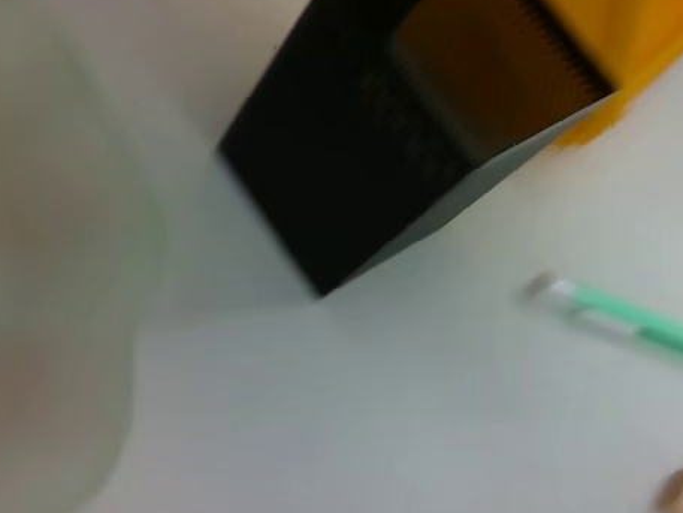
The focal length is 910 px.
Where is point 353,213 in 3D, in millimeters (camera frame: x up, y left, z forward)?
(14, -4, 297)

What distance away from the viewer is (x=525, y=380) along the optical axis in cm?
36.3

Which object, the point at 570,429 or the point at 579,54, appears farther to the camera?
the point at 570,429

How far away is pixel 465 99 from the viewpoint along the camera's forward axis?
334 millimetres

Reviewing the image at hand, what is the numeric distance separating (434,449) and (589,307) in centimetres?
9.6

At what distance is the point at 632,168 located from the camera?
1.453 ft

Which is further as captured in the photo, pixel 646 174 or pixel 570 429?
pixel 646 174

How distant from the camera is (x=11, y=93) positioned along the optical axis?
27.5 centimetres

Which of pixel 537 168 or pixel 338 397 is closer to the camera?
pixel 338 397

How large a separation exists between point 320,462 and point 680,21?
266mm

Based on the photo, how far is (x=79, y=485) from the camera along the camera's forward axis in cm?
27.5

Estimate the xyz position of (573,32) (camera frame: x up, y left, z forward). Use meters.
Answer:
(0.071, -0.074, 0.291)

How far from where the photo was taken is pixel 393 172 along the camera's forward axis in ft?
0.90

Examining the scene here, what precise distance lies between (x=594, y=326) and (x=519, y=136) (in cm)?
10.7

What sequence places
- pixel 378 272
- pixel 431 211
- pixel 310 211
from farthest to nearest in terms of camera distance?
1. pixel 378 272
2. pixel 310 211
3. pixel 431 211

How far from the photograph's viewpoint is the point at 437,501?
32.5cm

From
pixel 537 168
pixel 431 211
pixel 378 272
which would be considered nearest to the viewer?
pixel 431 211

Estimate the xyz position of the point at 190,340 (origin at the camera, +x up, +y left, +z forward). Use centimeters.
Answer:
(-2.9, 5.1, 31.0)

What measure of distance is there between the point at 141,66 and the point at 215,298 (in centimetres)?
9.8

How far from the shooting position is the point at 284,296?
13.08 inches

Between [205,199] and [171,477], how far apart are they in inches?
4.00

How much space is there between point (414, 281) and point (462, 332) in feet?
0.09

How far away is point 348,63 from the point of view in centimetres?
26.6
